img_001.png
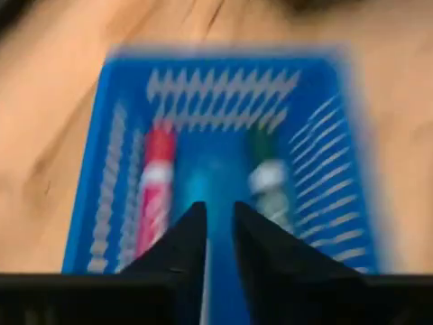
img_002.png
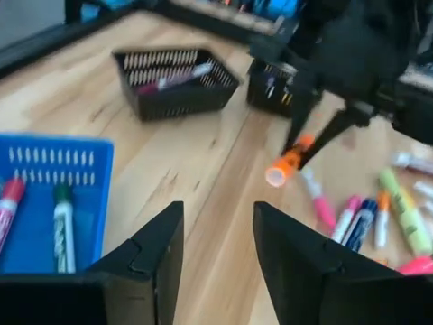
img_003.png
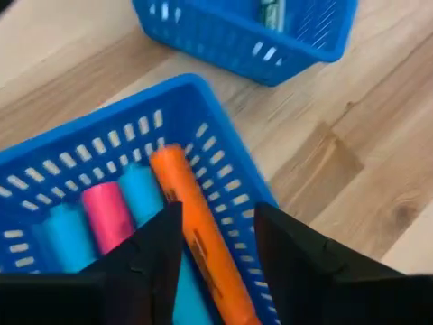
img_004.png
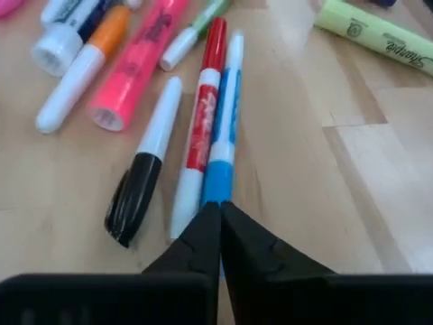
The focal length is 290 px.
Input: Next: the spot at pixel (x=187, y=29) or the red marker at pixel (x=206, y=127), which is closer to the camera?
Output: the red marker at pixel (x=206, y=127)
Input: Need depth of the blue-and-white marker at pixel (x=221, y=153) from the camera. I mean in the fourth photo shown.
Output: 12.6 cm
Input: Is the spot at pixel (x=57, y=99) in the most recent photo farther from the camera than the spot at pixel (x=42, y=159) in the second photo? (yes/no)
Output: no
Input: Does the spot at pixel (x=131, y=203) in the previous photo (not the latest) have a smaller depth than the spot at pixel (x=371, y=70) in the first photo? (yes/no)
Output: yes
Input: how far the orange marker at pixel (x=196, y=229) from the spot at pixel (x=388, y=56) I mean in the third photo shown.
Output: 18.8 cm
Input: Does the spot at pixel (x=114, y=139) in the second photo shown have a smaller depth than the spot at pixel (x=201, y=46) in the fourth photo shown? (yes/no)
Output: no
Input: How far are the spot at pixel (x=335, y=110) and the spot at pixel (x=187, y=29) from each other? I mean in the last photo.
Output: 9.6 cm
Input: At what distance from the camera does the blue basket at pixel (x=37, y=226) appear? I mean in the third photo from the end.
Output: 24.8 cm
